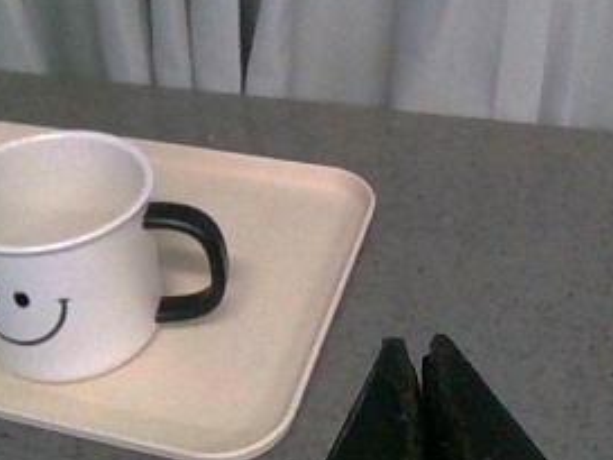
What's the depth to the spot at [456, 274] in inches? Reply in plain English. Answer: The camera is 19.6 inches from the spot at [456, 274].
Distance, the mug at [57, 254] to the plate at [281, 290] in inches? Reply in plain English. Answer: Around 5.6 inches.
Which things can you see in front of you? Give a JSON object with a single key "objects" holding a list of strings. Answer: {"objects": ["white mug with a black handle", "beige tray", "grey speckled surface", "pale curtain", "black gripper fingers"]}
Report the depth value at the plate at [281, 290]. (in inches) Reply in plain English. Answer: It's about 19.2 inches away.
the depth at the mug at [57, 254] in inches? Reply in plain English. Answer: Approximately 15.0 inches.
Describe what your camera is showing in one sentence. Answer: A white mug with a smiley face and a black handle sits on a beige tray on a grey speckled surface, with a pale curtain behind it and my dark gripper fingers at the bottom of the view.
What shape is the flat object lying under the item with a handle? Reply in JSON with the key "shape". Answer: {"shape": "rectangular with rounded corners"}
